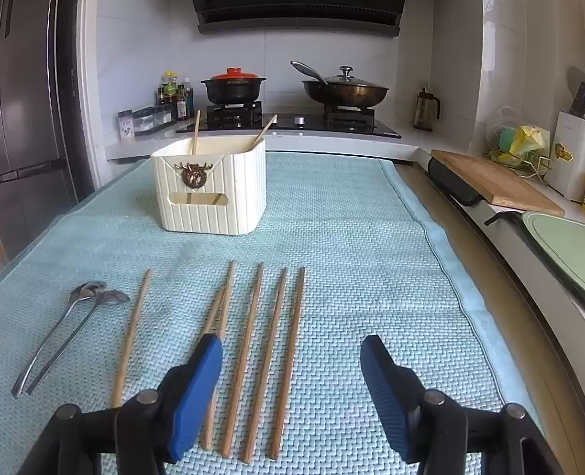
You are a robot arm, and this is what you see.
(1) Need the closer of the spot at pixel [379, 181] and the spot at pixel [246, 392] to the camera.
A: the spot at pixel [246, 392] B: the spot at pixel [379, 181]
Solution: A
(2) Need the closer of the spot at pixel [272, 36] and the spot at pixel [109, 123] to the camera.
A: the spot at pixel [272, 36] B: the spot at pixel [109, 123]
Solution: B
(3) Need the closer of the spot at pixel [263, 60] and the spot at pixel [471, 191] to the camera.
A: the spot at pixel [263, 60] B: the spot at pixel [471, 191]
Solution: B
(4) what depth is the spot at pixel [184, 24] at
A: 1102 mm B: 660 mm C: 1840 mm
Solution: A
